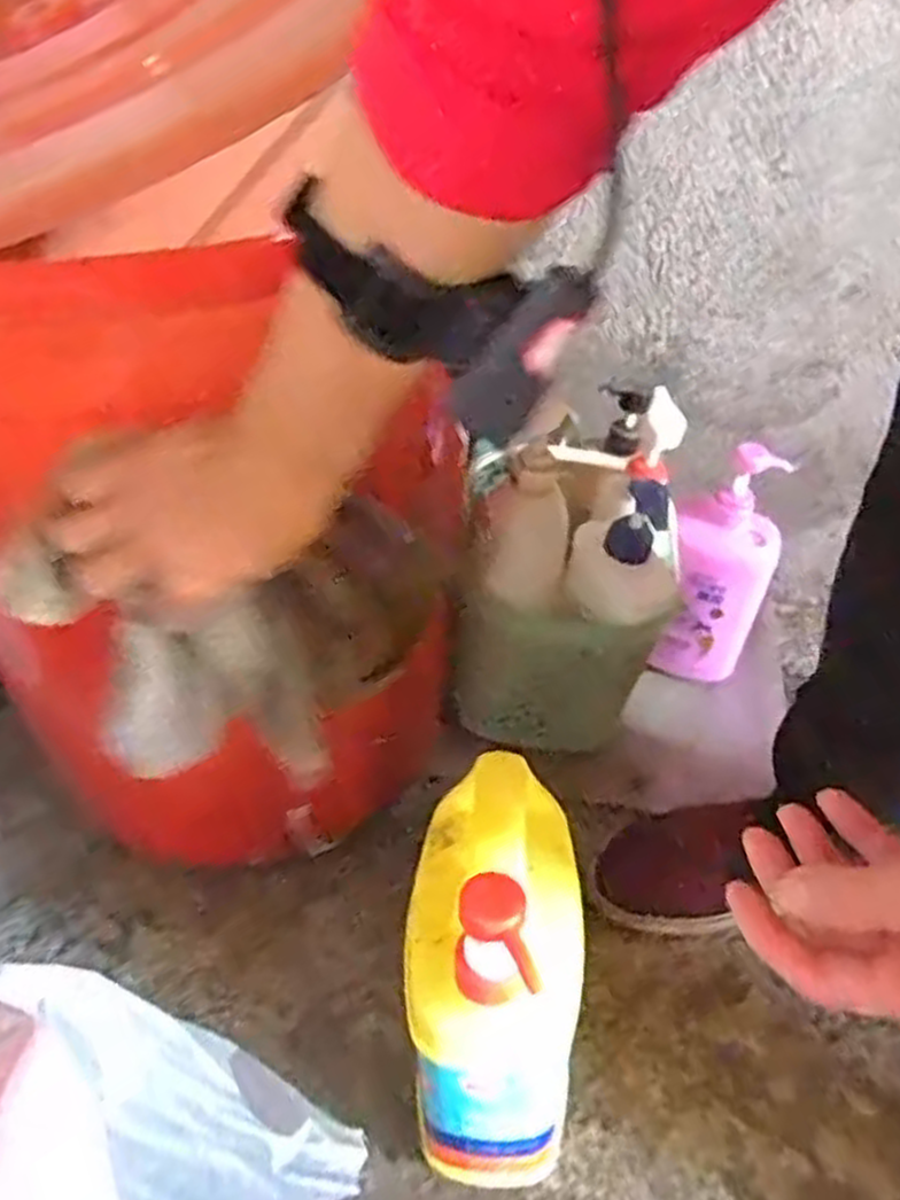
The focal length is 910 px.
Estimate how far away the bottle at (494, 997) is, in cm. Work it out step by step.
Edge pixels: (494, 751), (494, 1189)
True size ≈ 23.7 cm
Size in pixels = 1189 - 751 = 438 px
Depth = focal length × true size / size in pixels = 910 × 23.7 / 438 = 49.2 cm
